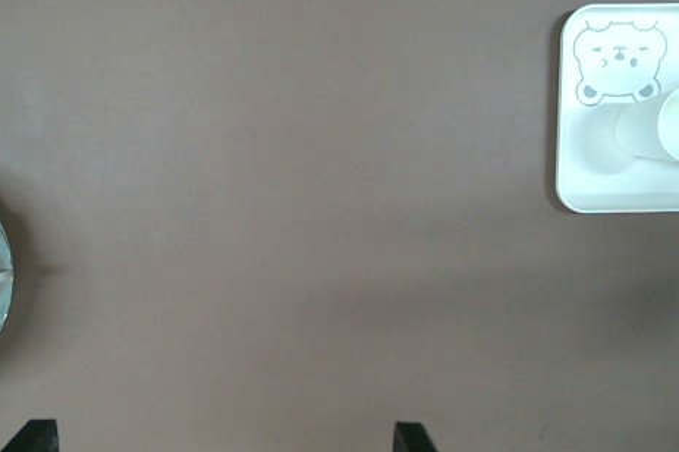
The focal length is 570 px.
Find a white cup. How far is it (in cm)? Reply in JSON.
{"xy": [678, 125], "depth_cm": 55.9}
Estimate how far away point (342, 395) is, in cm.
64.7
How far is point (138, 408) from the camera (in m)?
0.65
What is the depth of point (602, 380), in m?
0.65
